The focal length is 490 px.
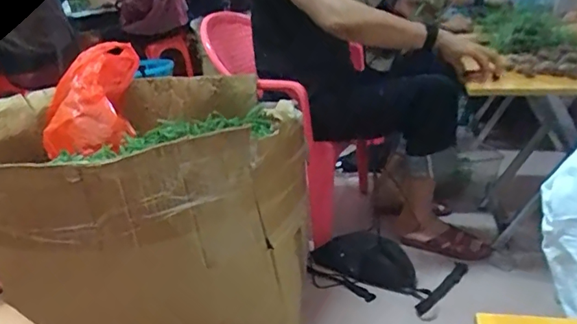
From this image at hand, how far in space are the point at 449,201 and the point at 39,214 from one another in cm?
125.8

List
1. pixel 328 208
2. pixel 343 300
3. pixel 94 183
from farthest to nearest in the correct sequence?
1. pixel 328 208
2. pixel 343 300
3. pixel 94 183

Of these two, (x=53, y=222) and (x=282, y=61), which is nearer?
(x=53, y=222)

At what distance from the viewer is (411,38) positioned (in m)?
1.169

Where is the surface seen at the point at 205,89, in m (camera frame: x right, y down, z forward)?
(-0.229, -0.198, 1.354)

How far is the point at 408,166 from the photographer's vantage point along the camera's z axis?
4.478ft

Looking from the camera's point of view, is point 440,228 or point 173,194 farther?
point 440,228

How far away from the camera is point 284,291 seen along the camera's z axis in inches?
37.54

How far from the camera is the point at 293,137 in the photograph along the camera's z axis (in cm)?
101.2

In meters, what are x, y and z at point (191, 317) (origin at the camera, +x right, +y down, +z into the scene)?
(-0.182, 0.293, 0.926)

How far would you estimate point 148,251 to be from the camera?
0.847 meters

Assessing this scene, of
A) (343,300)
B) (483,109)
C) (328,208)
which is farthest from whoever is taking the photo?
(483,109)

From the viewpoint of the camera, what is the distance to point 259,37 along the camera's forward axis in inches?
52.57

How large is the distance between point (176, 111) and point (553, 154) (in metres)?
1.497

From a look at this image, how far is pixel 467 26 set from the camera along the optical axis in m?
1.731

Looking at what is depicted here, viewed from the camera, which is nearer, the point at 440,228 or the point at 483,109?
the point at 440,228

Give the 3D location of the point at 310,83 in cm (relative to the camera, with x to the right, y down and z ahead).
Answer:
(5.7, -20.1, 126.7)

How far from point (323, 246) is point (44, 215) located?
0.791 m

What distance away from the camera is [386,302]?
1215 millimetres

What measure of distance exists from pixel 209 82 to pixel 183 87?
107 mm

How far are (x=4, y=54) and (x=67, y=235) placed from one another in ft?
4.406

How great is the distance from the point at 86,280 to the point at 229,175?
314mm

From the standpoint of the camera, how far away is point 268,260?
94.3cm
